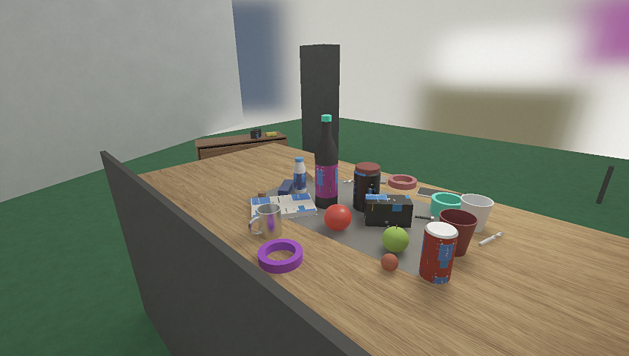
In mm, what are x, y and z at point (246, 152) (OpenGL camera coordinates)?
(-372, 140, -1626)

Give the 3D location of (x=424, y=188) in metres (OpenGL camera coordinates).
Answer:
(0.411, -0.040, -1.107)

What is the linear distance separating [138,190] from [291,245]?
1.677ft

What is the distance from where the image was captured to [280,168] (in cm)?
136.6

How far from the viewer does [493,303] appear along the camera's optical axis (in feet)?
1.94

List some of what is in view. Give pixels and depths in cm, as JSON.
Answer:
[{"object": "cup", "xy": [477, 210], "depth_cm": 80.3}, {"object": "bottle", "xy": [326, 167], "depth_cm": 92.7}]

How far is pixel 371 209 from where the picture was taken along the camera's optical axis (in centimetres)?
85.2

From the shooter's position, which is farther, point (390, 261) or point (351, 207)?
point (351, 207)

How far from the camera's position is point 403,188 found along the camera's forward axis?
1117 millimetres

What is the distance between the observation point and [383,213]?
2.798 feet

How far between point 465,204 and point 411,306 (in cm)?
37.3

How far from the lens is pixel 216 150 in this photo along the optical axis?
255.5cm

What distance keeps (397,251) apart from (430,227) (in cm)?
13.3

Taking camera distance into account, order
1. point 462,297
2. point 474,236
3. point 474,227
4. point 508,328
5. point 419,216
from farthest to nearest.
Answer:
point 419,216 > point 474,236 > point 474,227 > point 462,297 > point 508,328

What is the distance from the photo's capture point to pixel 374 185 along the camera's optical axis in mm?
915

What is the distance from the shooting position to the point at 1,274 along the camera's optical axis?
5.903 feet

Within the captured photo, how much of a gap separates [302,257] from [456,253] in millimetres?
377

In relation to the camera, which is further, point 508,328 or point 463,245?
point 463,245
